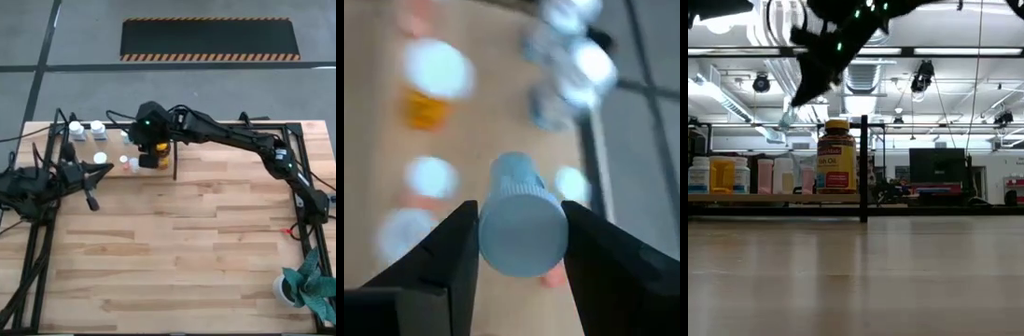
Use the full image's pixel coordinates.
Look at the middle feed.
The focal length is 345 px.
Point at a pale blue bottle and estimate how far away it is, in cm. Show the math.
Pixel: (522, 230)
Edges: (480, 214), (564, 214)
Size in pixels = 564 - 480 = 84 px
Physical size ~ 2.3 cm
Depth = focal length * physical size / size in pixels = 345 * 2.3 / 84 = 9.4 cm
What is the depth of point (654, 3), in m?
2.04
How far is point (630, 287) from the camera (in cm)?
6.6
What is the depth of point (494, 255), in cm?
9.6
